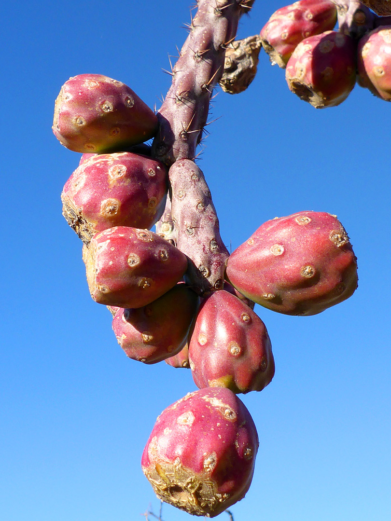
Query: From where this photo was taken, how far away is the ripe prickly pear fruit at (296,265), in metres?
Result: 0.256 m
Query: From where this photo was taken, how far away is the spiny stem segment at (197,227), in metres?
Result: 0.291 m
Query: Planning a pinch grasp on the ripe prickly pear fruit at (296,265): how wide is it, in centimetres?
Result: 2.8 cm
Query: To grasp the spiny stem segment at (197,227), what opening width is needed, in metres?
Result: 0.013 m
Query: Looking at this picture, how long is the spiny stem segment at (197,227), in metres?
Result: 0.043 m
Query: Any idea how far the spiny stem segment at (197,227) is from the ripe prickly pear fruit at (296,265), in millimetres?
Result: 46 mm
